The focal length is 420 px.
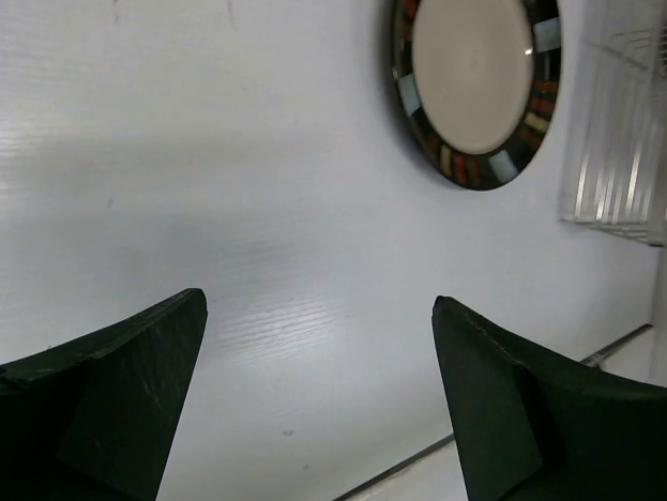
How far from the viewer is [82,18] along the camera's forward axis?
21.2 centimetres

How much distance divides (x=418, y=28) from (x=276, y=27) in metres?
0.119

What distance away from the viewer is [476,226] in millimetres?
416

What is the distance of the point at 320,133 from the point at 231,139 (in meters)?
0.067

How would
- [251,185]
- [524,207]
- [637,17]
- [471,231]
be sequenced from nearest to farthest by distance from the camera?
[251,185] → [471,231] → [524,207] → [637,17]

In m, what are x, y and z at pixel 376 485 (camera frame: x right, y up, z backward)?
(0.040, -0.219, -0.388)

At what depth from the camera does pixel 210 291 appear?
0.893 ft

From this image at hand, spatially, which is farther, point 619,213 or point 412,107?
point 619,213

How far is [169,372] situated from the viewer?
0.391 ft

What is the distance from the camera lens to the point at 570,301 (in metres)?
0.550

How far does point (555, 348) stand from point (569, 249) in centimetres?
13.1

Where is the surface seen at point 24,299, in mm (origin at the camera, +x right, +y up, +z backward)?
(-161, -25, -216)

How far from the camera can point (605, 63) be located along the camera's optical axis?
1.659 ft

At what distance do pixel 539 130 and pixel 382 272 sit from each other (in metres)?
0.219

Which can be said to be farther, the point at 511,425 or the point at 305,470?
the point at 305,470

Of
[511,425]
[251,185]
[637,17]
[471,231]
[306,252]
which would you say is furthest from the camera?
[637,17]

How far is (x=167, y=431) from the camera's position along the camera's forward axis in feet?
0.390

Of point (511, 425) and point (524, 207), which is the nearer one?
point (511, 425)

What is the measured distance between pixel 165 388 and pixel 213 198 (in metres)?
0.167

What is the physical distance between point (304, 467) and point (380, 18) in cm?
35.6

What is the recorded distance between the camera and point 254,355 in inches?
11.72

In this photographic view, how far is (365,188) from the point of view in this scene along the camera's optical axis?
1.086 feet

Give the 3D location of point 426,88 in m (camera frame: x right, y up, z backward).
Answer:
(0.075, 0.131, -0.339)
